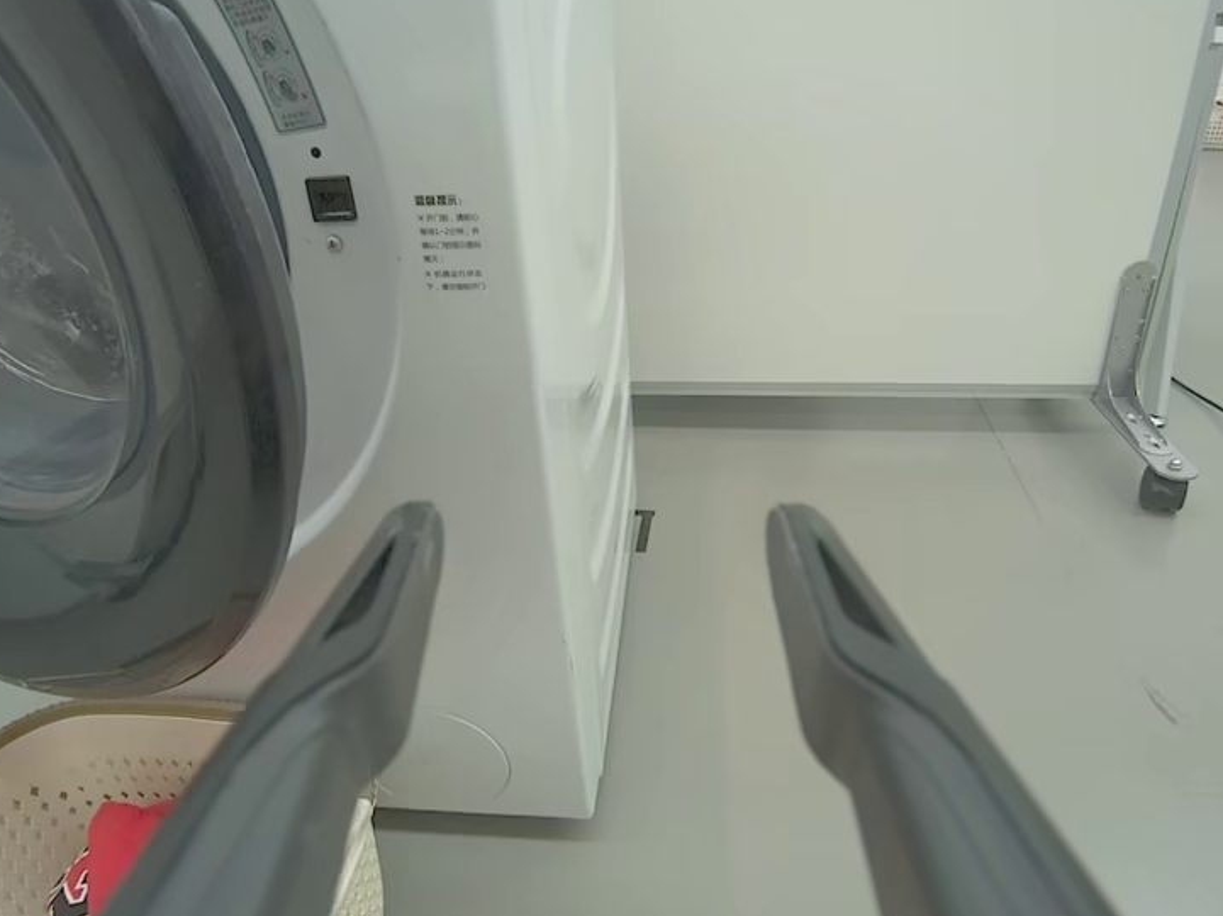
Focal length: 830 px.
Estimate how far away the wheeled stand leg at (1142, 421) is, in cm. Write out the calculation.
True span: about 25.2 cm
Opposite edges: (1118, 292), (1160, 512)
Span in pixels = sqrt((1160 - 1118)^2 + (512 - 292)^2) = 224 px
Distance = focal length * true span / span in pixels = 830 * 25.2 / 224 = 93.4 cm
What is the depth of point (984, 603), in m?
0.778
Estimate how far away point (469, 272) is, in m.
0.372
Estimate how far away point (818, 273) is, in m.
0.957
